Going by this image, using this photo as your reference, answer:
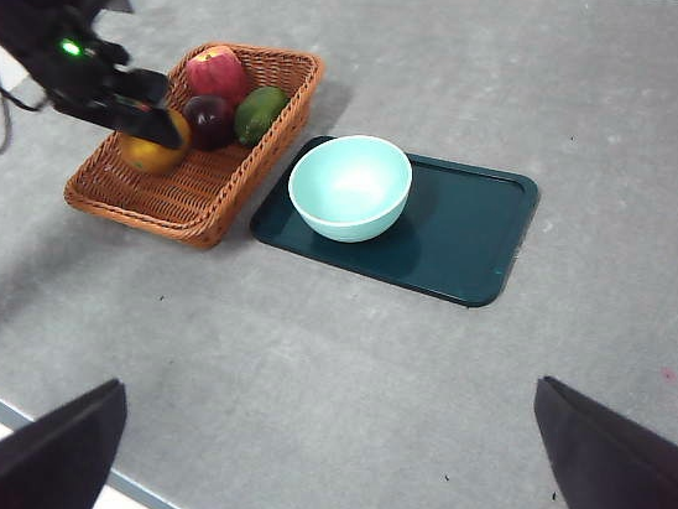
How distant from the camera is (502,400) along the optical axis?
442 mm

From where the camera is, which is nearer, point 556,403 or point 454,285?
point 556,403

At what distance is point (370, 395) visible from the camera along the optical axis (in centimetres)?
46.2

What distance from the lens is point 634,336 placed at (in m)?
0.46

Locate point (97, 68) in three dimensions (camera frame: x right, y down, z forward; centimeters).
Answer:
(-20.6, -15.9, 47.8)

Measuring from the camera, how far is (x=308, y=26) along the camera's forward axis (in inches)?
32.48

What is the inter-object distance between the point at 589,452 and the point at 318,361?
0.40 m

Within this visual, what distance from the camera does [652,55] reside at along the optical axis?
66.0cm

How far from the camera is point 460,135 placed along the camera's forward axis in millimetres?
634

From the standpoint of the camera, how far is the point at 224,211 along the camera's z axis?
21.87 inches

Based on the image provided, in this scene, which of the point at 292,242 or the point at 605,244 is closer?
the point at 605,244

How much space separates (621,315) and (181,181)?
0.48 metres

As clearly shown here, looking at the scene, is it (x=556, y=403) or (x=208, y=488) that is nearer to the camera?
(x=556, y=403)

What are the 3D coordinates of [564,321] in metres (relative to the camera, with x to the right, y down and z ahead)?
(0.191, 0.057, 0.476)

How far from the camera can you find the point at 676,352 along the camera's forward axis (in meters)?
0.44

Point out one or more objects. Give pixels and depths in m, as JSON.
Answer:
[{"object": "basket", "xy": [192, 197], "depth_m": 0.633}, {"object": "red fruit", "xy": [217, 73], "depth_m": 0.661}, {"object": "tray", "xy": [468, 232], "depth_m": 0.546}, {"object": "desk", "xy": [421, 375], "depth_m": 0.466}]

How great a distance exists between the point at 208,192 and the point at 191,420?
26.7 centimetres

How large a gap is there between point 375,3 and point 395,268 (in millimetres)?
486
